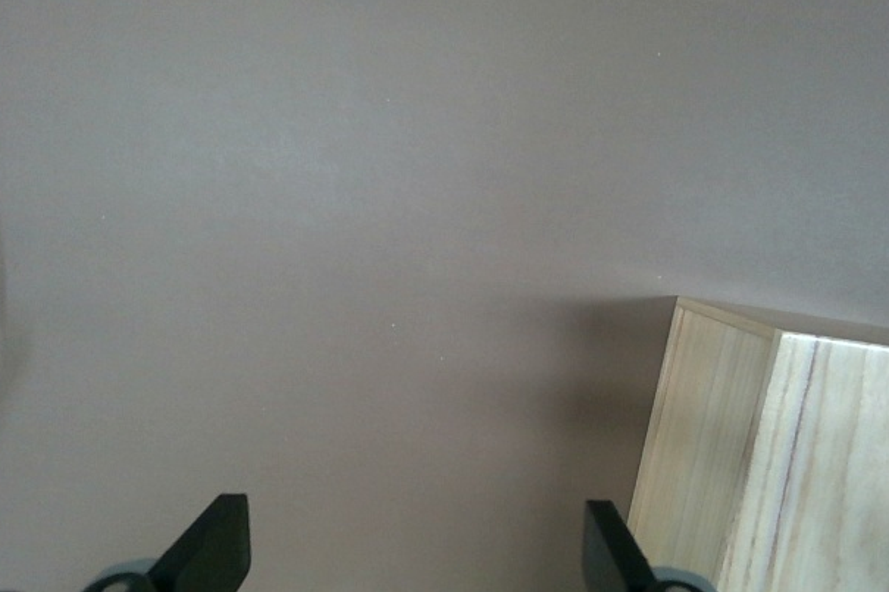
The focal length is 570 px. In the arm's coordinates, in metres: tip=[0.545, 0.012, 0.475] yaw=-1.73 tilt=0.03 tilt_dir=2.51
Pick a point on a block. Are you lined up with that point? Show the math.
Block: at (776, 488)
Going straight down, the gripper lands at: (450, 322)
Gap right in the image ≈ 0.258 m
Gap up in the image ≈ -0.107 m
Image right, in the arm's axes = (cos(yaw), sin(yaw)) = (cos(-1.73), sin(-1.73)) = (-0.159, -0.987)
Image up, in the arm's axes = (-sin(yaw), cos(yaw)) = (0.987, -0.159)
Move = gap right × image right + gap up × image up = 0.258 × (-0.159, -0.987) + (-0.107) × (0.987, -0.159) = (-0.147, -0.238) m
Target = tip + move = (0.545, 0.012) + (-0.147, -0.238) = (0.398, -0.226) m
Distance to move = √((-0.147)² + (-0.238)²) = 0.280 m
Lined up (within 0.02 m)? 0.280 ≥ 0.02, so no
